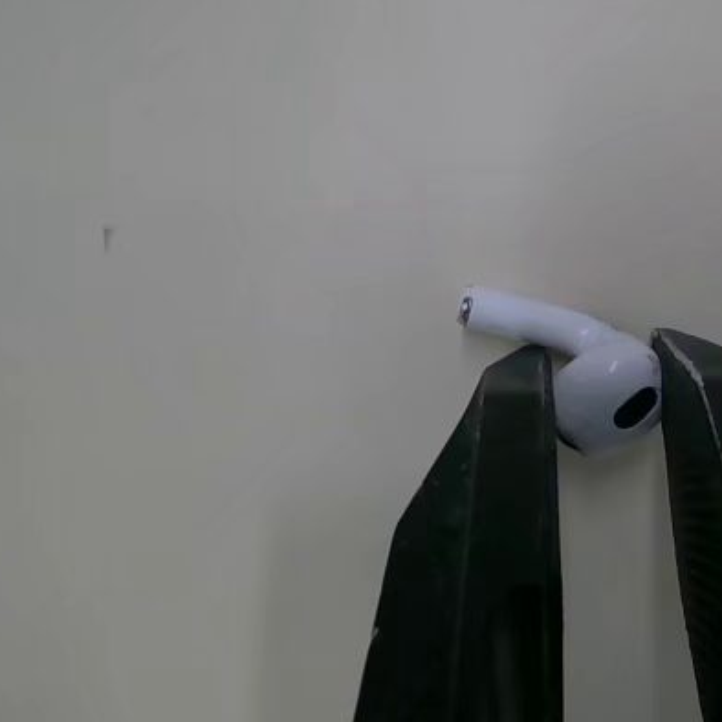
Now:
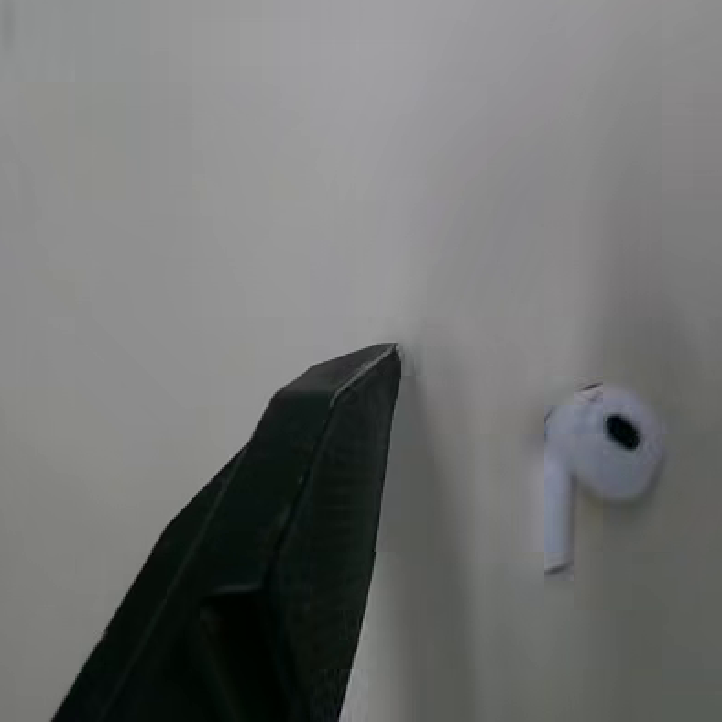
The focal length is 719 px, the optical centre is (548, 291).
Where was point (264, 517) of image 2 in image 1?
on the gripper
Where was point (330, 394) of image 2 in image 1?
on the gripper
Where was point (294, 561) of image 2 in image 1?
on the gripper
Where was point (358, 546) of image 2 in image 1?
on the gripper
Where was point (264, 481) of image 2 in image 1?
on the gripper
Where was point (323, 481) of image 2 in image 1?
on the gripper
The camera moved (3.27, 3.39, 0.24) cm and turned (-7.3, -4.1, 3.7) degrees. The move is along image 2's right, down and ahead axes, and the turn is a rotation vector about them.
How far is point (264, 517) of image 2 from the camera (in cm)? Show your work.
Same point in image 1: it moves with the camera, so can't triangulate
Depth by eye ≈ 6.3 cm
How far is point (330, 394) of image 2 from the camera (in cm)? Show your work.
Same point in image 1: it moves with the camera, so can't triangulate
Depth by eye ≈ 7.6 cm
